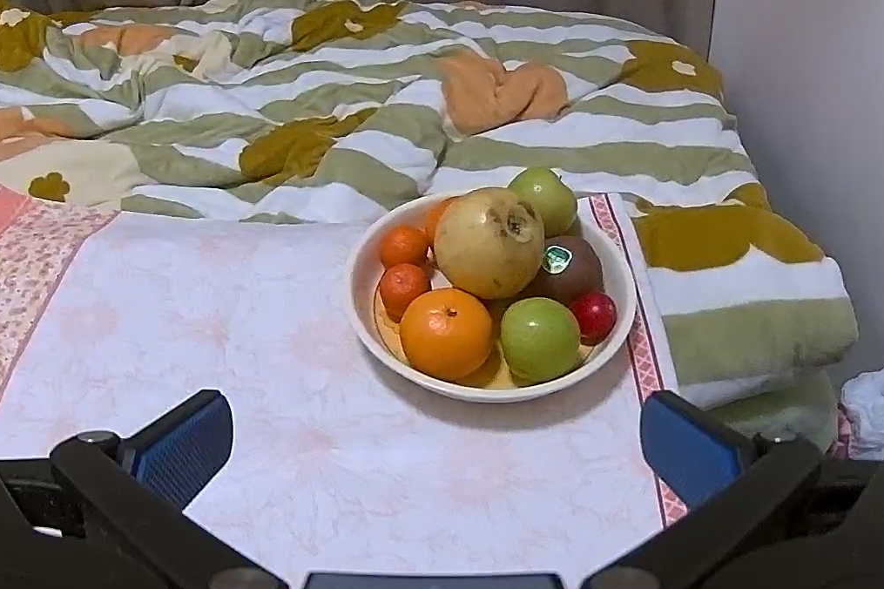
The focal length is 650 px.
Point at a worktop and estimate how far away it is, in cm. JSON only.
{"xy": [214, 318], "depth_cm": 45.7}
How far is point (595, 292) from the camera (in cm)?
44.9
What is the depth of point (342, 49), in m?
1.203
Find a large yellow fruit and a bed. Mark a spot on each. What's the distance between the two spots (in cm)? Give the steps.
Large yellow fruit: at (489, 244), depth ~ 39.4 cm
Bed: at (249, 118), depth ~ 98.7 cm
Difference across the image ~ 37.7 cm
Depth difference = 98.7 - 39.4 = 59.3 cm
Distance = sqrt(difference across the image**2 + depth difference**2) = sqrt(37.7**2 + 59.3**2) = 70.3 cm
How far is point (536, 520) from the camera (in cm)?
34.2
